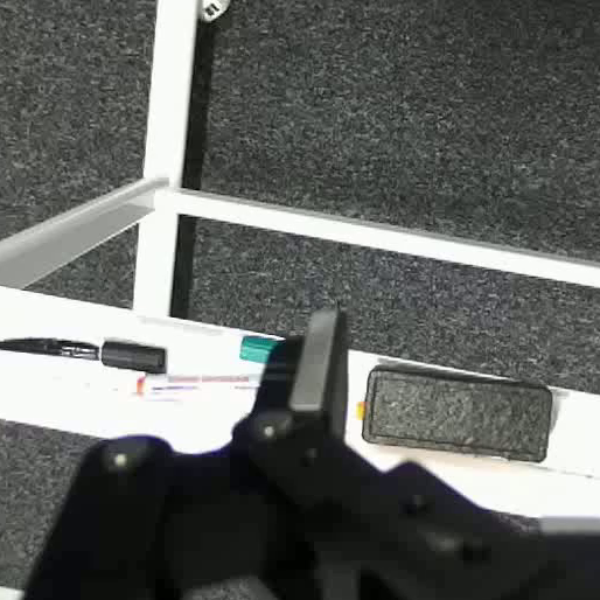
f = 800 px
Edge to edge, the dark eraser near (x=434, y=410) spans 5.2 centimetres.
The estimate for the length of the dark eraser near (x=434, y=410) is 12.5 centimetres.
